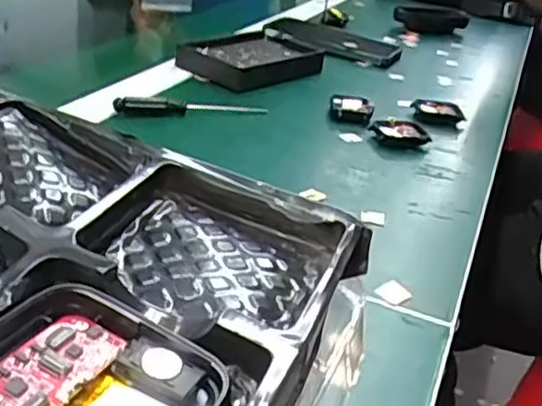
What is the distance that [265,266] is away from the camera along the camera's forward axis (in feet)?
0.522

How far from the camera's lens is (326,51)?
29.29 inches

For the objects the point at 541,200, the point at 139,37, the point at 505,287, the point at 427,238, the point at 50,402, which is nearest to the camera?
the point at 50,402

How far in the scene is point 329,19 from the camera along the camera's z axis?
899 millimetres

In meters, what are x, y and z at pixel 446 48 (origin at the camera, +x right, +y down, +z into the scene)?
(0.236, -0.208, 0.900)

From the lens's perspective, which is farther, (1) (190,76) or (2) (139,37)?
(2) (139,37)

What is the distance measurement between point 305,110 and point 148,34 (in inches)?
51.92

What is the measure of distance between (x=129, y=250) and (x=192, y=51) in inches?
20.50

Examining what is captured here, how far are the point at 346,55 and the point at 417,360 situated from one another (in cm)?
52.5

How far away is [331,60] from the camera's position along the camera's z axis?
0.756 meters

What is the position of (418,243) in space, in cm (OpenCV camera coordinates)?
(9.7, 2.6, 43.9)

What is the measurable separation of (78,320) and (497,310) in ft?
2.457

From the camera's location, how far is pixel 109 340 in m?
0.127

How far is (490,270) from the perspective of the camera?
799 millimetres

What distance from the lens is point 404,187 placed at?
1.587 ft

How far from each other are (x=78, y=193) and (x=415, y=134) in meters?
0.430

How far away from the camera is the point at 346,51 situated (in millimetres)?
783

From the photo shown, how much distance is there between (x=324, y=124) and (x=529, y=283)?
1.238 feet

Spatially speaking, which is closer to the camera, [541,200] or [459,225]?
[459,225]

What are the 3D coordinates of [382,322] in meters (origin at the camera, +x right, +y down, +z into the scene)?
(0.056, 0.060, 0.337)

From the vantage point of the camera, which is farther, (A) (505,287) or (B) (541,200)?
(B) (541,200)

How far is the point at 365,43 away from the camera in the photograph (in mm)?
811

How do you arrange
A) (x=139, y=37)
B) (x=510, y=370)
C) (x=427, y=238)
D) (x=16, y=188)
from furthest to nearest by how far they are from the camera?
(x=139, y=37) > (x=510, y=370) > (x=427, y=238) > (x=16, y=188)
